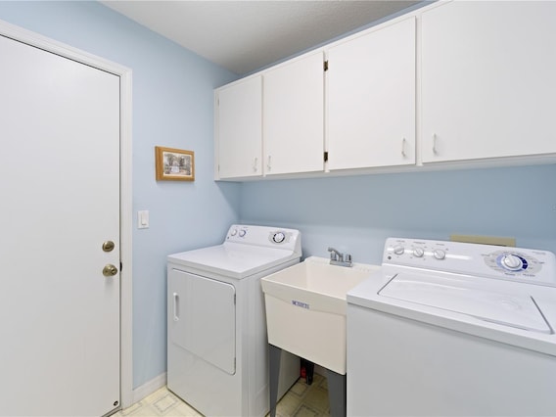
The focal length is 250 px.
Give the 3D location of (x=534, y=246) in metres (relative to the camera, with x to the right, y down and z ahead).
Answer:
(1.31, 0.19, 1.30)

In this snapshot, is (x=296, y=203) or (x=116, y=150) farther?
(x=296, y=203)

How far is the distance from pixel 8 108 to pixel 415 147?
2047 millimetres

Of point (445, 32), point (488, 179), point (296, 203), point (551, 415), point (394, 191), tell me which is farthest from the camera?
point (296, 203)

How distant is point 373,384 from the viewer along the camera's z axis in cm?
101

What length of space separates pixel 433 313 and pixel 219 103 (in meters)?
2.11

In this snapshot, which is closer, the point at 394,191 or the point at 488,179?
the point at 488,179

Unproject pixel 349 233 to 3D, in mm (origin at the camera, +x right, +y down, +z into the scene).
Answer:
(533, 186, 1881)

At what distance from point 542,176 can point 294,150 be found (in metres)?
1.32

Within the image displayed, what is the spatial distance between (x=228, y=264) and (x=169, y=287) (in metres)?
0.59

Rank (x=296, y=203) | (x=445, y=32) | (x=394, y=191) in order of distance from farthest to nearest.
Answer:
(x=296, y=203) > (x=394, y=191) > (x=445, y=32)

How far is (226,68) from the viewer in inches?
92.0

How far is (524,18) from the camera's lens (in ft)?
3.39

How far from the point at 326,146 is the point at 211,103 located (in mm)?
1218

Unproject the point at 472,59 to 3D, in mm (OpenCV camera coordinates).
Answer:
(865, -665, 1134)

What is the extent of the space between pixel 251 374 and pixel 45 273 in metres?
1.28

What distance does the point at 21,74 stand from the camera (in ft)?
4.14

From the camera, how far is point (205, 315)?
1585mm

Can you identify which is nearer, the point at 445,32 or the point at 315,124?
the point at 445,32

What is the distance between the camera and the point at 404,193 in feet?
5.46

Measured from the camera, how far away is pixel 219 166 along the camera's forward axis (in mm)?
2203

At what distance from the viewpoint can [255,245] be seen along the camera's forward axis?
2.08 m

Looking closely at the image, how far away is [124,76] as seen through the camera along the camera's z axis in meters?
1.64
